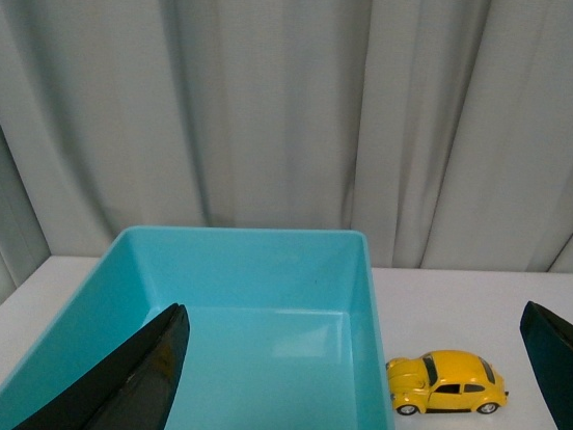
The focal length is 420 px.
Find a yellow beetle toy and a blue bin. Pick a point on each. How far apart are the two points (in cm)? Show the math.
Yellow beetle toy: at (446, 383), depth ≈ 33.6 cm
Blue bin: at (369, 308), depth ≈ 32.3 cm
Gap in the image plane ≈ 9.2 cm
Depth gap = 33.6 - 32.3 = 1.3 cm
Straight-line distance = √(gap in the image plane² + depth gap²) = √(9.2² + 1.3²) = 9.3 cm
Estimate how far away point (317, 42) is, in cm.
37.2
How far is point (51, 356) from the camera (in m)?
0.292
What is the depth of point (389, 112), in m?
0.402
